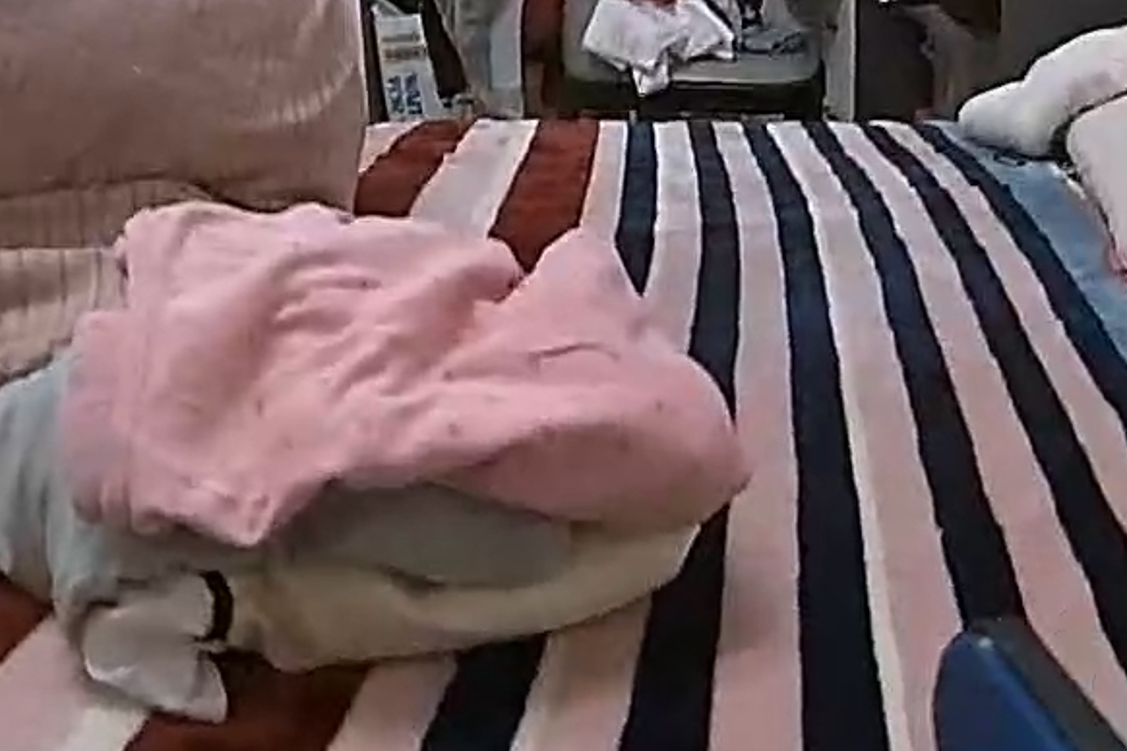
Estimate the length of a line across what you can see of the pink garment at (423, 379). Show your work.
Actual span ~ 25.5 cm
Edges: (76, 368), (717, 390)
Span in the image = sqrt((717 - 76)**2 + (390 - 368)**2) = 641 px
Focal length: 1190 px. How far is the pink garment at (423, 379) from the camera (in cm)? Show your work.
Distance = focal length * actual span / span in the image = 1190 * 25.5 / 641 = 47.3 cm
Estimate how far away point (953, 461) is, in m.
0.602
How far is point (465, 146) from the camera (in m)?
1.299
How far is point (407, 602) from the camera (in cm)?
45.6
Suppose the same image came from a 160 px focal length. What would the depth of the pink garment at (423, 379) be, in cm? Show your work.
Distance = focal length * actual span / span in the image = 160 * 25.5 / 641 = 6.4 cm
